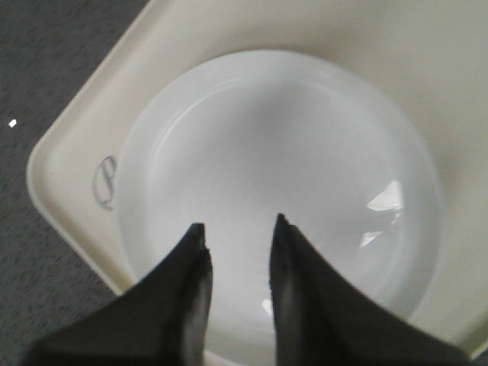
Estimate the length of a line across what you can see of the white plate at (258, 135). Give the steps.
Real span ≈ 18.5 cm
Edges: (125, 251), (426, 149)
Apparent span = √((426 - 125)² + (251 - 149)²) = 318 px
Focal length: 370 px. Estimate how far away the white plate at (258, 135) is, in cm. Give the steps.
Depth = focal length · real span / apparent span = 370 · 18.5 / 318 = 21.5 cm
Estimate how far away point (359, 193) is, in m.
0.210
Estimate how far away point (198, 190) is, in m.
0.228
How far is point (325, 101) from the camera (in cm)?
21.2
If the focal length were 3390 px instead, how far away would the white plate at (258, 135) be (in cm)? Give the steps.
Depth = focal length · real span / apparent span = 3390 · 18.5 / 318 = 197.2 cm
